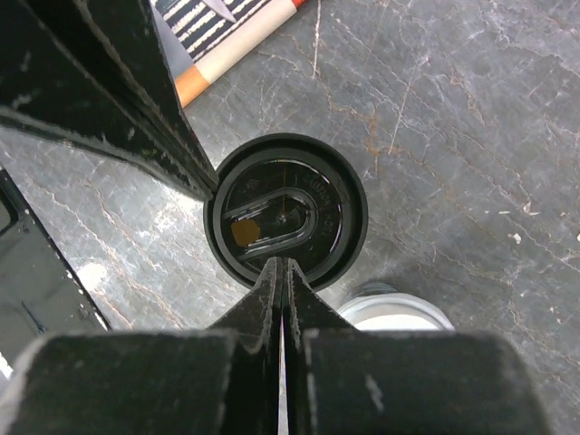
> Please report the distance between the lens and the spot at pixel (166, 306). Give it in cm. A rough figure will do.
33cm.
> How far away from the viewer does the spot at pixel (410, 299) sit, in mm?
208mm.
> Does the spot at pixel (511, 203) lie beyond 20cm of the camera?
Yes.
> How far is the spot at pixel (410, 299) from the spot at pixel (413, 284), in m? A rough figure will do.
0.10m.
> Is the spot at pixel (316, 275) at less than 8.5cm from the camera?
No.
